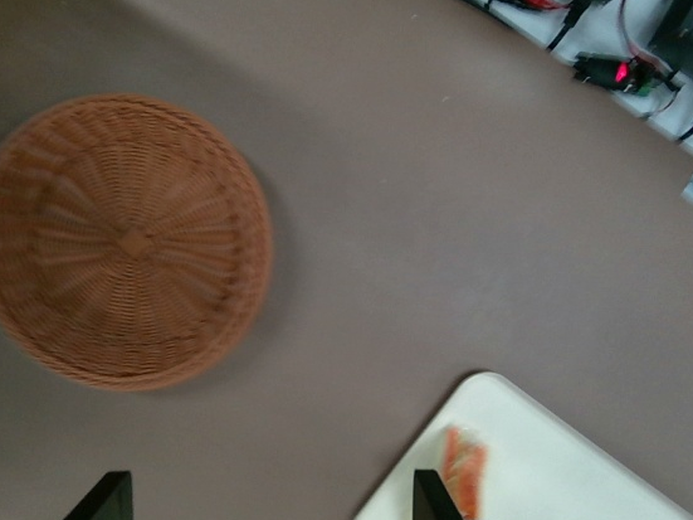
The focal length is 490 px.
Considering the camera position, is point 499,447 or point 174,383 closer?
point 174,383

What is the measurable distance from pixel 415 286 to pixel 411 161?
0.456ft

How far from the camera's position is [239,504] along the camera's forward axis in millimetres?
557

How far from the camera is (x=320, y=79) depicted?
1.750 ft

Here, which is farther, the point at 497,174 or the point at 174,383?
the point at 497,174

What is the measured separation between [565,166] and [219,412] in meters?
0.48

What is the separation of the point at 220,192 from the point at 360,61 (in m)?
0.21

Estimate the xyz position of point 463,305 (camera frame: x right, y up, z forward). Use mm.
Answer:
(134, -52, 561)

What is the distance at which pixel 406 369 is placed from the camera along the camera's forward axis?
561mm

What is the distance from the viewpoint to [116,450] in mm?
543

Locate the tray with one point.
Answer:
(564, 487)

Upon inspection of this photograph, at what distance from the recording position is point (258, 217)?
1.604ft

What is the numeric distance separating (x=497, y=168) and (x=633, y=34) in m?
0.21

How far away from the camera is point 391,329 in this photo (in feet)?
1.83

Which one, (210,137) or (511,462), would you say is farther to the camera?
(511,462)

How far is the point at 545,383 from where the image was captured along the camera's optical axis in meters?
0.57

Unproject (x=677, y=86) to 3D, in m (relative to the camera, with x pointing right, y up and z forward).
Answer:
(0.368, 0.193, 0.553)

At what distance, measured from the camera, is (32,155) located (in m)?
0.48
